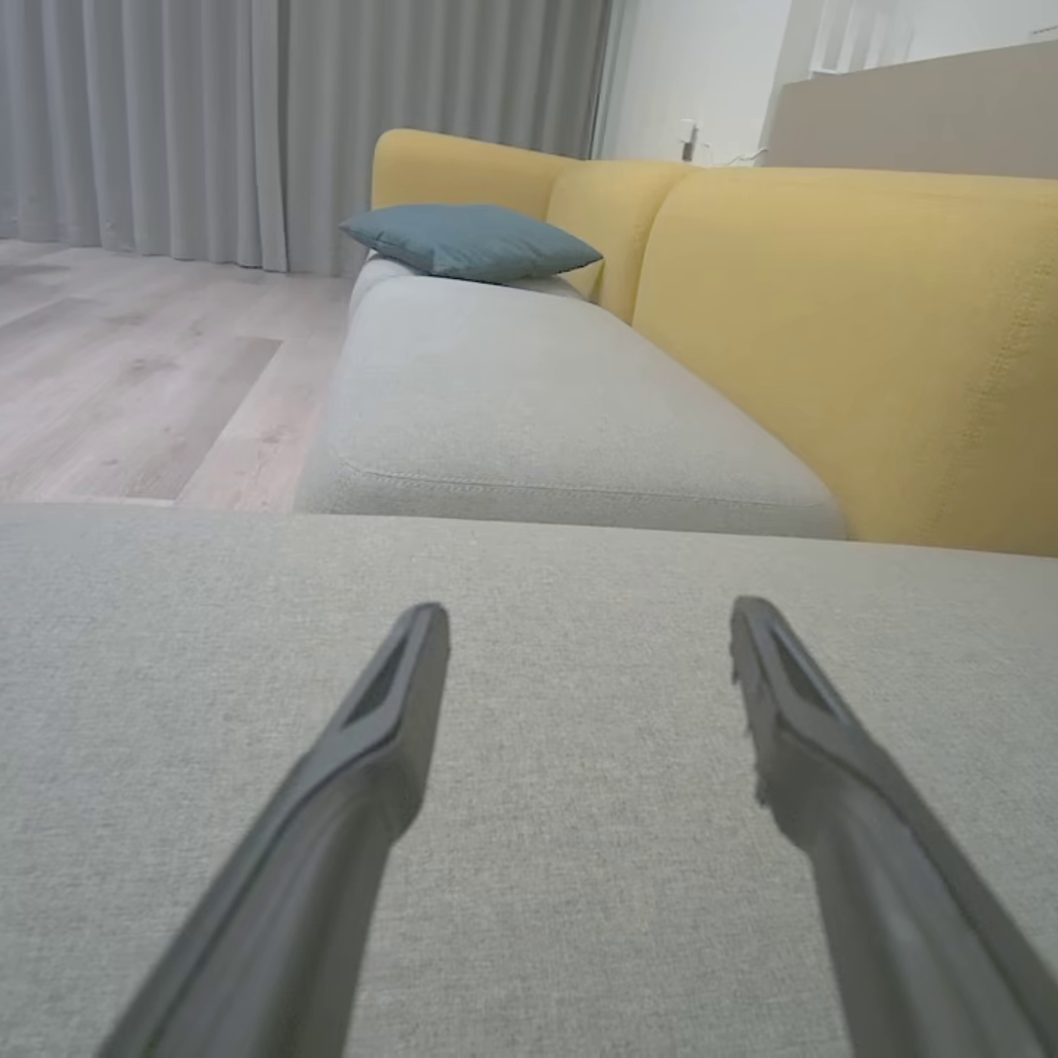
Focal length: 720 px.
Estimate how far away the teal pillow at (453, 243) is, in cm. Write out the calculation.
True size ≈ 55.5 cm
Opposite edges: (363, 243), (588, 243)
Size in pixels = 588 - 363 = 225 px
Depth = focal length · true size / size in pixels = 720 · 55.5 / 225 = 177.6 cm
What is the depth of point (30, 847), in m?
0.222
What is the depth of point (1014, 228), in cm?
66.3
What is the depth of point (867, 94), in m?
1.371
